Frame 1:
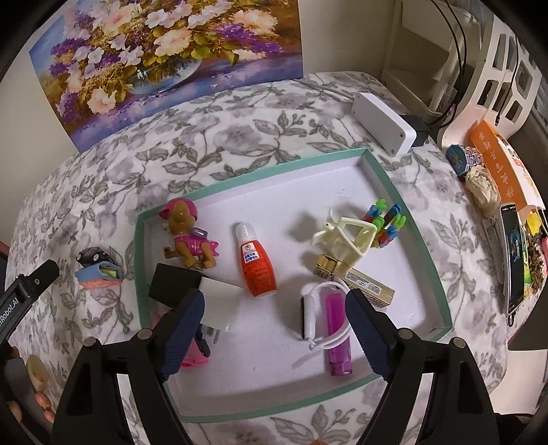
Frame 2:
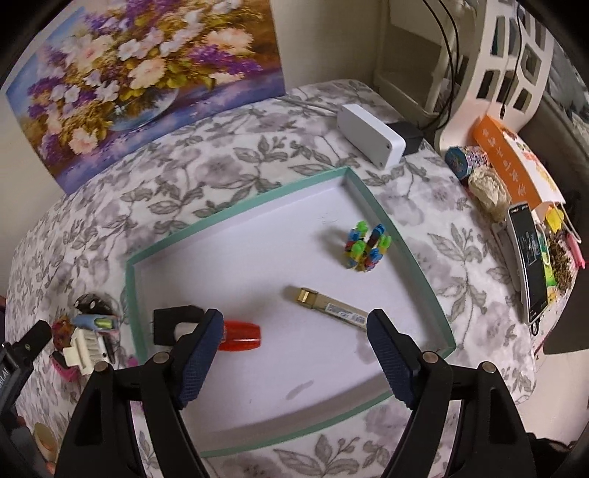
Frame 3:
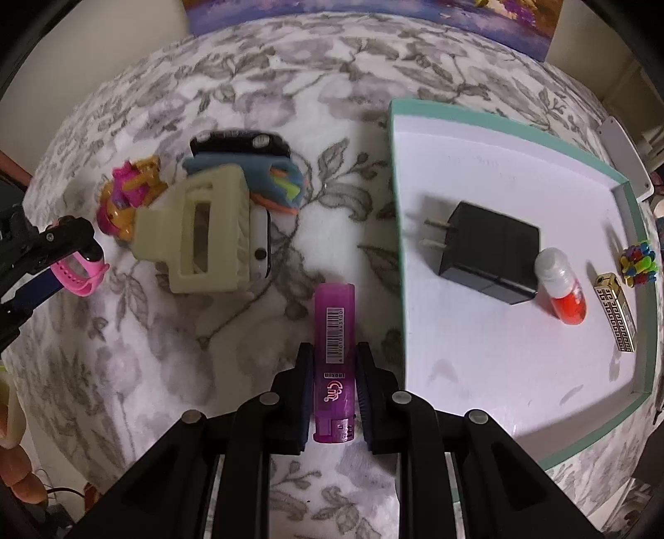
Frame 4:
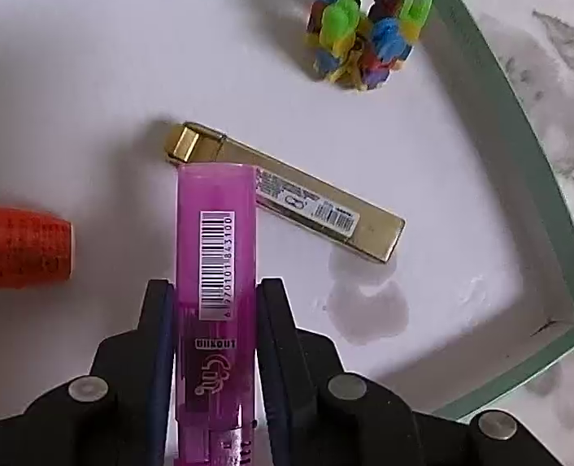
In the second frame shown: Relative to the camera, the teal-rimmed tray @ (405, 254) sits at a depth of 20.8 cm.
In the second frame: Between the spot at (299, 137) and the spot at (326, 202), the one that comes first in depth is the spot at (326, 202).
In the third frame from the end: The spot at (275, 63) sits 31.1 cm from the camera.
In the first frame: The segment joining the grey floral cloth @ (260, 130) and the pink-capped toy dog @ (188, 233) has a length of 19.1 cm.
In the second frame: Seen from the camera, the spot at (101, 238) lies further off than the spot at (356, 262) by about 6.4 cm.
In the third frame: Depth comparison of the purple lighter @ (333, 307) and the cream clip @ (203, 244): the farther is the purple lighter.
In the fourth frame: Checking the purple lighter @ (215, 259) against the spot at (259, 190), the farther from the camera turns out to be the spot at (259, 190).
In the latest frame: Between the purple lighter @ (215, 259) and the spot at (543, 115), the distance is 15.7 cm.
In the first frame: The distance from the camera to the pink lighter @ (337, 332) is 16.2 cm.
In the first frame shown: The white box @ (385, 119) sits 23.5 cm from the camera.
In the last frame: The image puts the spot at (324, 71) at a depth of 17.2 cm.
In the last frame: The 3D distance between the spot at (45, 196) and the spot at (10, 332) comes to 5.6 cm.
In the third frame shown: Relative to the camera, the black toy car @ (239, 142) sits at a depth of 12.5 cm.
